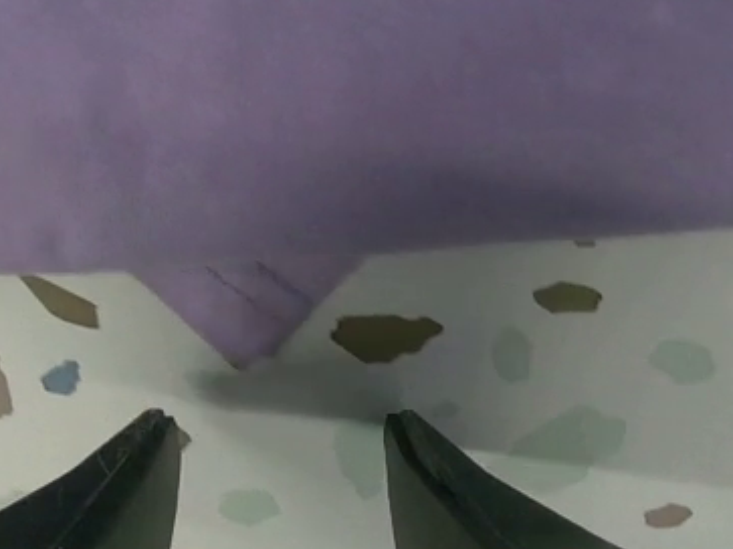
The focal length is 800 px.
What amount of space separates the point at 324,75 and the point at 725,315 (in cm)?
7.7

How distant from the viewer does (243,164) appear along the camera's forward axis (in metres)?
0.104

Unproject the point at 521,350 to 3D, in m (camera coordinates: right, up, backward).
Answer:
(0.026, -0.013, -0.139)

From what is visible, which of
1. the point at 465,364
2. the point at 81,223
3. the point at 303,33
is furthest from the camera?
the point at 465,364

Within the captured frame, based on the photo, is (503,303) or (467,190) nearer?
(467,190)

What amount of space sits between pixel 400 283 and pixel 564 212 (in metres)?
0.037

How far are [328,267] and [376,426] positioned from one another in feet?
0.119

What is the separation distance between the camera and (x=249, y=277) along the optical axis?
0.138 meters

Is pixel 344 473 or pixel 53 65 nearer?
pixel 53 65

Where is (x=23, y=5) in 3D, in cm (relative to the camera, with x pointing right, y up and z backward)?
(-4.1, 3.2, -9.4)

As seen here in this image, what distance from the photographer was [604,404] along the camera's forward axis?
142mm

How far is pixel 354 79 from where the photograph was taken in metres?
0.095

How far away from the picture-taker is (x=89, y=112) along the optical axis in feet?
0.342

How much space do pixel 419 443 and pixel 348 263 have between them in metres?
0.032

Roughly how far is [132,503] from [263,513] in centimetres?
7.4

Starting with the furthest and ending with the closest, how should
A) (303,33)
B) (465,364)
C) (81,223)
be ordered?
(465,364), (81,223), (303,33)

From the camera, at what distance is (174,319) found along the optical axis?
0.146m

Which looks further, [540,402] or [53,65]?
[540,402]

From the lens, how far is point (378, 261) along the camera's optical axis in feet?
0.439

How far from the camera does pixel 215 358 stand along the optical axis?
0.489ft

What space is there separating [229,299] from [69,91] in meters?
0.050

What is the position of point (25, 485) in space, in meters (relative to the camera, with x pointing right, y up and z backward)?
(-0.080, -0.050, -0.177)

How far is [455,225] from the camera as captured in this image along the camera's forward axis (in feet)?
0.356
